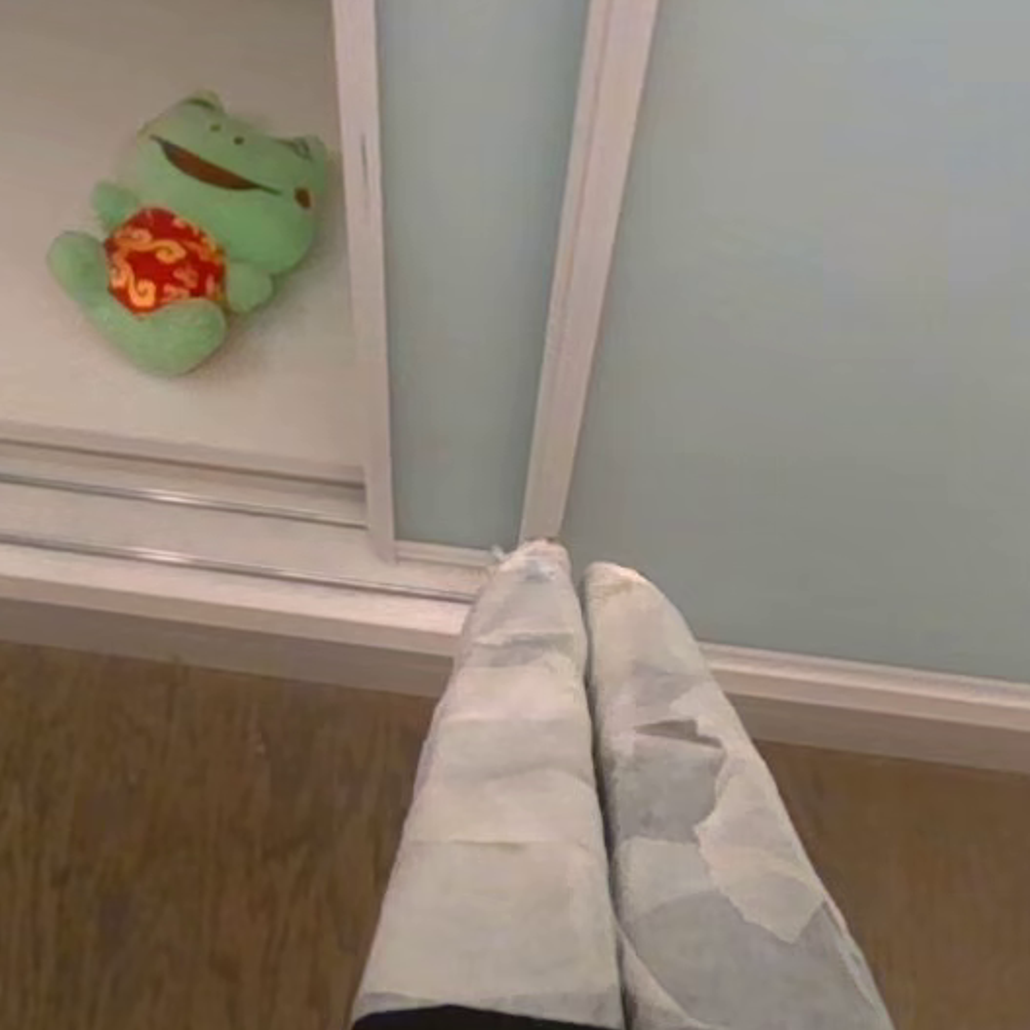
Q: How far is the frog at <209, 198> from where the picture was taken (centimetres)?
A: 73.3 cm.
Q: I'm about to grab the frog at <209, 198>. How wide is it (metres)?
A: 0.159 m.
